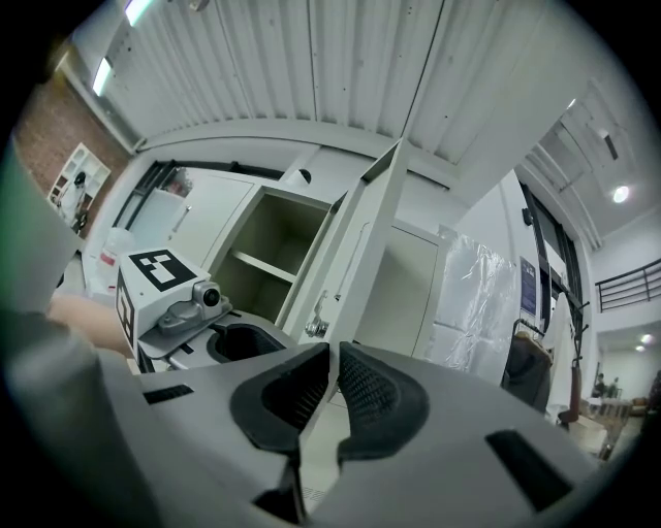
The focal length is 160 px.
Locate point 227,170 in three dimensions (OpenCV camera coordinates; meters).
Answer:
(-1.208, -1.090, 1.431)

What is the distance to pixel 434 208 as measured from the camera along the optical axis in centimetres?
97.3

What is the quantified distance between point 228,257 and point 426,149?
150.0 cm

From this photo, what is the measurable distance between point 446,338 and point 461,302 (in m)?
0.115

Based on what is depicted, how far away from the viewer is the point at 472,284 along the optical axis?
1.292ft

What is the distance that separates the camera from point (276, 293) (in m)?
0.736

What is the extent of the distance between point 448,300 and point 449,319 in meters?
0.051

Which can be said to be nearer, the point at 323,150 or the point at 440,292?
the point at 440,292

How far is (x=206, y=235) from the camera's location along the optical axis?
38.5cm

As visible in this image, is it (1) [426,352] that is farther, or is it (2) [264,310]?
(2) [264,310]

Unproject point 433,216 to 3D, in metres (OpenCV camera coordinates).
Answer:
(0.692, -0.346, 0.955)

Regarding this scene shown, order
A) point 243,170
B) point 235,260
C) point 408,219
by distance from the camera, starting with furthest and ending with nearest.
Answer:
1. point 243,170
2. point 408,219
3. point 235,260

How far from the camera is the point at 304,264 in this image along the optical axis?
35.5 centimetres

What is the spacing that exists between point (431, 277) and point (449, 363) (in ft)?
0.820

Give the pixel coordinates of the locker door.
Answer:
(356,236)

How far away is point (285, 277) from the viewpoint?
0.386 meters

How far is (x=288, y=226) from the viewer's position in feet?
2.236

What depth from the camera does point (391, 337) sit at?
31.3 centimetres
